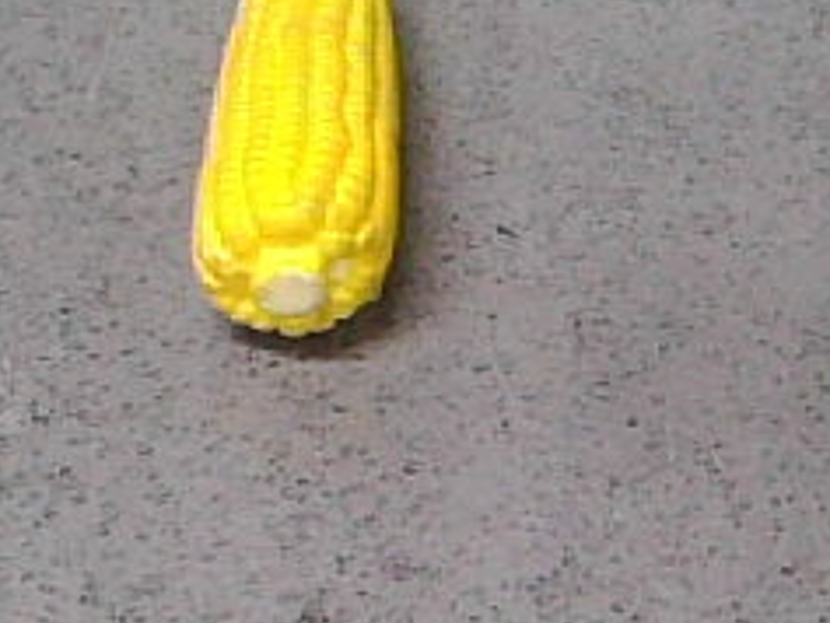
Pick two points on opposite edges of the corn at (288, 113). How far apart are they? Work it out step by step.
Physical size ≈ 4.7 cm
Edges: (216, 104), (397, 127)
Apparent size = √((397 − 216)² + (127 − 104)²) = 182 px
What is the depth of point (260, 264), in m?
0.41
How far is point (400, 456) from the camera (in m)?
0.40
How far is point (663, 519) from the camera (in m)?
0.39
